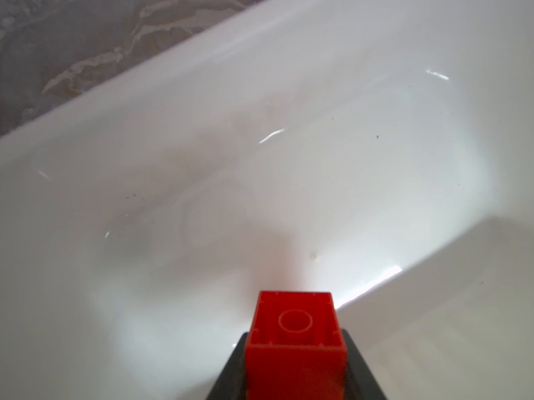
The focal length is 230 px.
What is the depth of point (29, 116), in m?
0.107
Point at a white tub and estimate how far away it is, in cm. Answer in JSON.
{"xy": [344, 143], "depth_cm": 11.9}
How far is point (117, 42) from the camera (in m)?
0.107
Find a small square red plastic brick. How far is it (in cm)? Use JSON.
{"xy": [287, 375], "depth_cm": 7.1}
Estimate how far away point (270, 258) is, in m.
0.123
